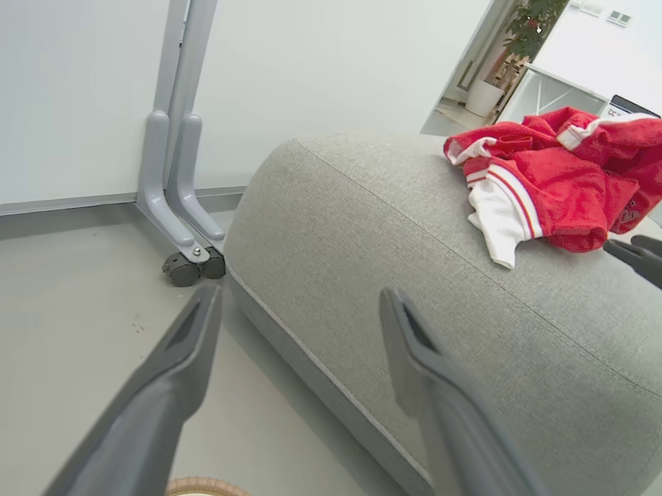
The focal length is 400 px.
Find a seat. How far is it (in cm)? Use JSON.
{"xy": [456, 324], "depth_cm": 38.2}
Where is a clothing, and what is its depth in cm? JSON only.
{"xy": [562, 181], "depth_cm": 39.6}
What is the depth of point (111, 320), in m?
0.587
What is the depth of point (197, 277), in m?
0.701
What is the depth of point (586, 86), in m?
3.085
